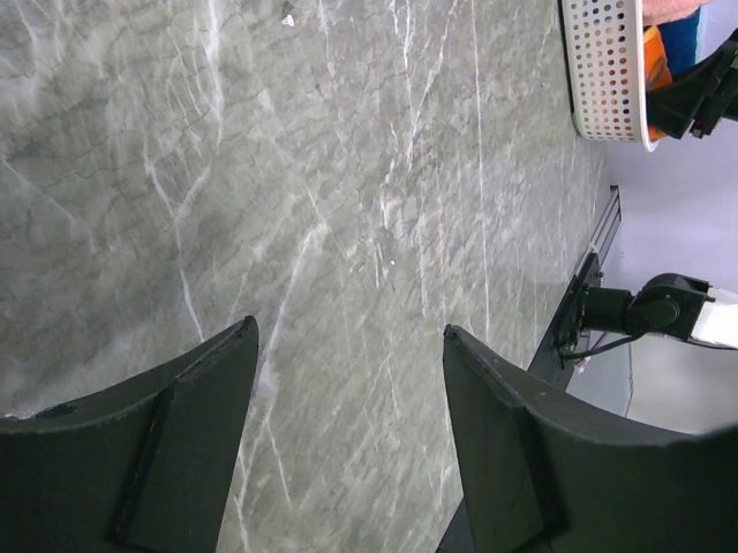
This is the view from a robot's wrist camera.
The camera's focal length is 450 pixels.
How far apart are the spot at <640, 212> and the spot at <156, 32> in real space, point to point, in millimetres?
860
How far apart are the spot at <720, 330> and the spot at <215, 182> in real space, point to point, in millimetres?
594
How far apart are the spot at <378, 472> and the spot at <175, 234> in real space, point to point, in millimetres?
219
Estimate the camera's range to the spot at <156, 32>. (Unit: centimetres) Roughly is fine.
18
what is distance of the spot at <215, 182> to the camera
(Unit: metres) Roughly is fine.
0.21
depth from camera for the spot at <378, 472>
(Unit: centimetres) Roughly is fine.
32
